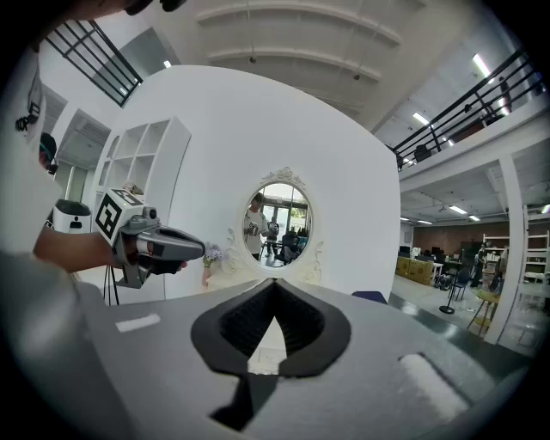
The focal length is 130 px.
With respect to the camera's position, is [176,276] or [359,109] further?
[359,109]

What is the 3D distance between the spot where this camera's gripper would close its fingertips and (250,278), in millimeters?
789

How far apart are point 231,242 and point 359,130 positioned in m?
1.386

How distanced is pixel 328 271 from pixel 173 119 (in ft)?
5.037

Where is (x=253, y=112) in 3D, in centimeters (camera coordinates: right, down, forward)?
(-16.9, -85.8, 87.7)

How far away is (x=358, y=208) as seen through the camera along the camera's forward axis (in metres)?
0.836

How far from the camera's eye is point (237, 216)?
2.705ft

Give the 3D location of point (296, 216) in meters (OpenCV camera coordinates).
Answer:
(0.147, -0.007, 0.856)

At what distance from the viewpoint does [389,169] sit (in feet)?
2.857

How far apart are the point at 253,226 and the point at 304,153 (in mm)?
619

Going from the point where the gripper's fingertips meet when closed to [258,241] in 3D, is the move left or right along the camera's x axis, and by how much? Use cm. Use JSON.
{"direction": "left", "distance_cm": 10.3}

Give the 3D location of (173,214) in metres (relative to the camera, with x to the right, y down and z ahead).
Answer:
(-0.777, -0.028, 0.848)

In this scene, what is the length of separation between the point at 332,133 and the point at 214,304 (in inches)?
46.55

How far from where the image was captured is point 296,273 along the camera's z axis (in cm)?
79.1

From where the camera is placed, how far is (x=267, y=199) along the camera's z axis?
860 mm

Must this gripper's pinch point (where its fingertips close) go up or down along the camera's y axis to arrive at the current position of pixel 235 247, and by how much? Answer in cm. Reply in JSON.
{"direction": "down", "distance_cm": 14.1}

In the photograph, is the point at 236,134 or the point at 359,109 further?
the point at 359,109

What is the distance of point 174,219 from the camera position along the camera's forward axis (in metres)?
0.845

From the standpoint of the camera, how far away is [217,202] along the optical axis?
0.837 metres

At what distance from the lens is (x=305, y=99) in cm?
89.7

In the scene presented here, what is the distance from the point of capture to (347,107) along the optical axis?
2.814 meters

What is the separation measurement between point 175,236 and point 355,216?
97.8 cm

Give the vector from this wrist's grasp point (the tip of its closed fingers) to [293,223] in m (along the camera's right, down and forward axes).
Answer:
(0.131, -0.020, 0.750)

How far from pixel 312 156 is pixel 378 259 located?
3.020 feet

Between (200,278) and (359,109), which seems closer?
(200,278)
